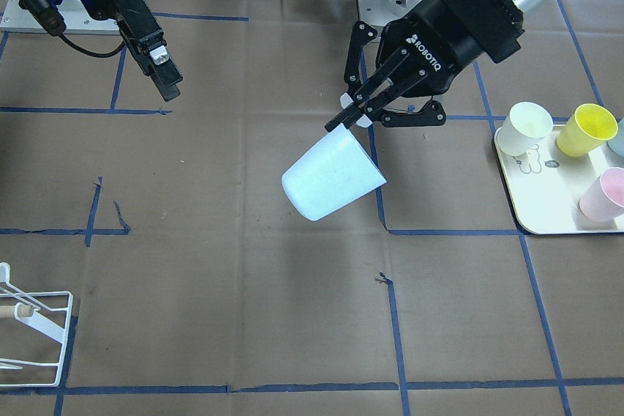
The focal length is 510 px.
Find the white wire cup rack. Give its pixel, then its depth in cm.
(8, 337), 75.0 cm
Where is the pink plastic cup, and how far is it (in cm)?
(617, 190), 87.8 cm
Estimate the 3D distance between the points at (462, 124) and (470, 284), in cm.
31.4
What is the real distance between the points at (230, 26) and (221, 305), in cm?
58.2
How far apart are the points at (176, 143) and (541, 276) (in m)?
0.664
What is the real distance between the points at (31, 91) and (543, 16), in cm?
109.5
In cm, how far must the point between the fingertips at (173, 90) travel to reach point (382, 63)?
24.9
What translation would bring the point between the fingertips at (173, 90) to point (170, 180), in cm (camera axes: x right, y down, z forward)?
-7.2, 11.9, 30.7
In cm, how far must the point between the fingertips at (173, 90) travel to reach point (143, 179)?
34.7
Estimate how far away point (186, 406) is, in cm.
71.8
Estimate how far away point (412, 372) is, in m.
0.754
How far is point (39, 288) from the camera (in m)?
0.789
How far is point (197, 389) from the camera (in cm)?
73.0
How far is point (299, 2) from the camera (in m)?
1.113
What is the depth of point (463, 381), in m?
0.752
